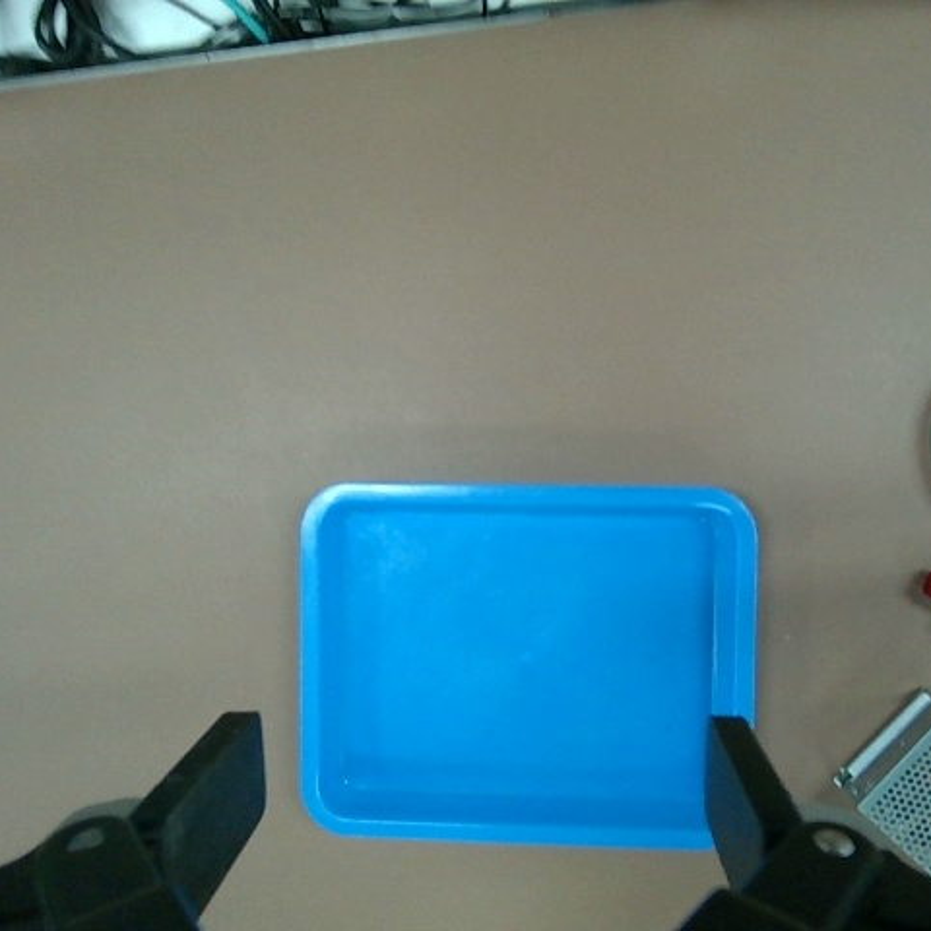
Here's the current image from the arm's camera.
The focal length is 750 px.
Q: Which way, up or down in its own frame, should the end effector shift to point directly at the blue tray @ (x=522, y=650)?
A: down
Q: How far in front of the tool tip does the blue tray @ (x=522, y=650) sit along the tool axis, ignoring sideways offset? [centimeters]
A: 40.5
